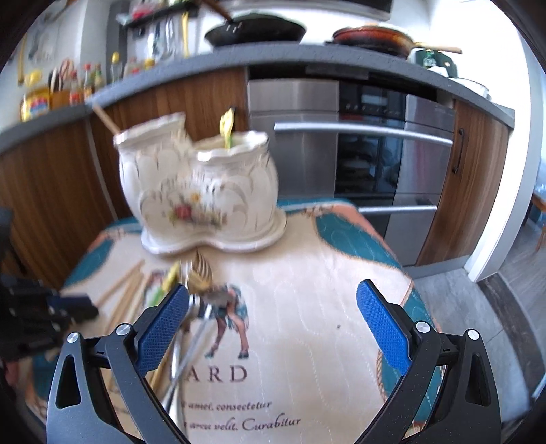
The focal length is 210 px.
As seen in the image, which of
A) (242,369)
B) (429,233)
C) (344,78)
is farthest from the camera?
(429,233)

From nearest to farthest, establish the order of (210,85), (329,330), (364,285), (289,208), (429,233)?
(364,285) → (329,330) → (289,208) → (210,85) → (429,233)

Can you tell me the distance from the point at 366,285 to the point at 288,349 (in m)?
0.079

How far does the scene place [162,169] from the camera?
169 millimetres

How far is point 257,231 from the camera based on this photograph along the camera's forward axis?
0.216 meters

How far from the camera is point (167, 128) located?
161 mm

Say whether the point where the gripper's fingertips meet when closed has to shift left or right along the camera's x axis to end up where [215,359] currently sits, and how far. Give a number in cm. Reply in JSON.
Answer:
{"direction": "left", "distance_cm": 4.5}

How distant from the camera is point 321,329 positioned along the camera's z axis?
14.8 cm

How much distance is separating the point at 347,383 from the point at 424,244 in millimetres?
740

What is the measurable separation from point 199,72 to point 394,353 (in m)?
0.517

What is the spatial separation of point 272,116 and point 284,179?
155 millimetres

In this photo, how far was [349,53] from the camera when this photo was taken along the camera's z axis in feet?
1.013

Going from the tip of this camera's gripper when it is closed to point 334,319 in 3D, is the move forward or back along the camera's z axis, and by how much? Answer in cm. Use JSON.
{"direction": "forward", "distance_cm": 2.5}

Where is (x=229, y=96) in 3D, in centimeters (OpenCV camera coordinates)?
(-9.5, -28.0, 38.9)

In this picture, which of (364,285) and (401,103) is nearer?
(364,285)

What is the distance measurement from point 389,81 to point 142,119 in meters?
0.655

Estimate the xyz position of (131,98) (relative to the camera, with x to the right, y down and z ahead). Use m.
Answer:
(-0.351, -0.314, 0.360)

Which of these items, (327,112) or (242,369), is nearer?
(242,369)

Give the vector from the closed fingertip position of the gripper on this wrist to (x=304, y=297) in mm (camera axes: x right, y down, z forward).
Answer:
(27, 27, 48)

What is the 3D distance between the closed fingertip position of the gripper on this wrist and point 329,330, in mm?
65

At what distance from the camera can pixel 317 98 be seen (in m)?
0.395

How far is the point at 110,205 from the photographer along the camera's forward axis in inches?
20.17

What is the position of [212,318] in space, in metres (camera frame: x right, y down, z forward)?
(-0.053, 0.080, 0.164)

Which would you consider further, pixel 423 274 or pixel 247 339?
pixel 423 274

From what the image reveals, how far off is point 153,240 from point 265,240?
0.134 m

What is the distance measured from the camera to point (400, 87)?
39.9 cm

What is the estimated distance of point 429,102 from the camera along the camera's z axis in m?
0.372
